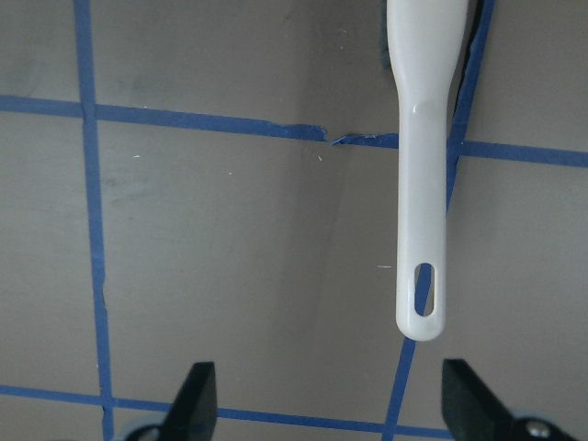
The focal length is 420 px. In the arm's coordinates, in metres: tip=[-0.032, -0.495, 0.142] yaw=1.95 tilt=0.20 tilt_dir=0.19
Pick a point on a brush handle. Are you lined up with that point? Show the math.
Brush handle: pixel (425, 28)
Going straight down, the gripper lands at: (320, 244)
Offset right in the picture ≈ 0.049 m
Offset up in the picture ≈ 0.131 m
Picture right, in the arm's axes = (cos(yaw), sin(yaw)) = (cos(1.95), sin(1.95)) = (-0.370, 0.929)
Picture up, in the arm's axes = (-sin(yaw), cos(yaw)) = (-0.929, -0.370)
Move = offset right × picture right + offset up × picture up = 0.049 × (-0.370, 0.929) + 0.131 × (-0.929, -0.370) = (-0.140, -0.003) m
New position = tip + move = (-0.032, -0.495) + (-0.140, -0.003) = (-0.172, -0.498) m
Length of the move = √((-0.140)² + (-0.003)²) = 0.140 m
Lined up (within 0.02 m)? 0.140 ≥ 0.02, so no
